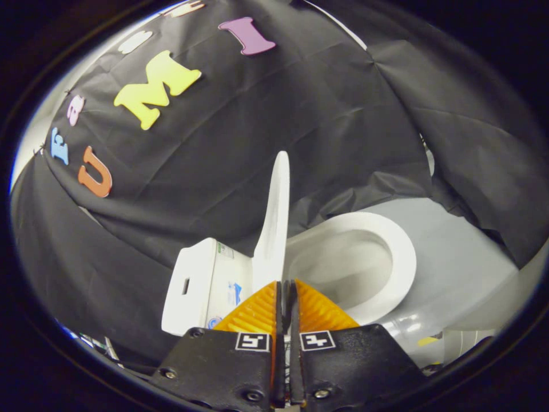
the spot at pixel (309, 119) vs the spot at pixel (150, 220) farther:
the spot at pixel (150, 220)
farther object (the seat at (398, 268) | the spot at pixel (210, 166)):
the spot at pixel (210, 166)
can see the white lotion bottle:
no
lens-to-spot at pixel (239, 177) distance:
930 mm
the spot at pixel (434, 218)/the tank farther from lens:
the spot at pixel (434, 218)
